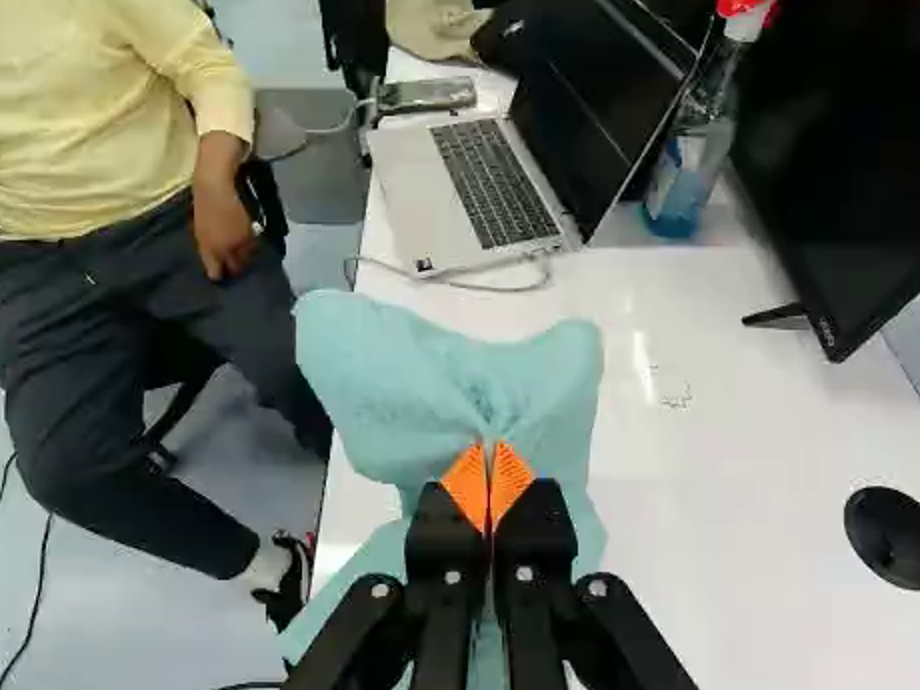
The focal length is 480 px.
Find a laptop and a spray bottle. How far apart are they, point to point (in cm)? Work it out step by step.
Laptop: at (481, 189), depth ≈ 64.4 cm
Spray bottle: at (699, 143), depth ≈ 52.7 cm
Offset across the image ≈ 24.4 cm
Depth offset = 64.4 − 52.7 = 11.7 cm
Straight-line distance = √(offset across the image² + depth offset²) = √(24.4² + 11.7²) = 27.1 cm
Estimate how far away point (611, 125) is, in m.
0.550
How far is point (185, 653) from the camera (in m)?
1.030
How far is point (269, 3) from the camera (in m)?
2.834
